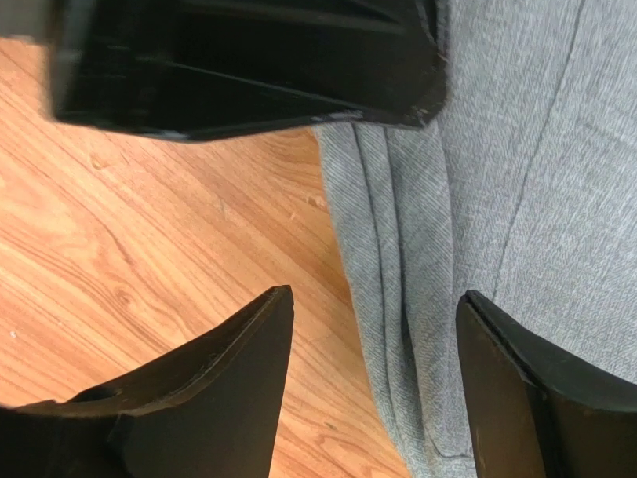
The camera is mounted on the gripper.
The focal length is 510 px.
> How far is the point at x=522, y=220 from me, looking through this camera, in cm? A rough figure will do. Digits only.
18
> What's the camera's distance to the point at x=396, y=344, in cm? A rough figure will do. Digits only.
18
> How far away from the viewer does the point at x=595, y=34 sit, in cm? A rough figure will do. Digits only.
16
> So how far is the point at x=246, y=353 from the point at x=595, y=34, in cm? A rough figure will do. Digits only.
16
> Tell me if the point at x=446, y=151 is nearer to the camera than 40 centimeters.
Yes.
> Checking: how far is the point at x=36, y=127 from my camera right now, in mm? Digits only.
175
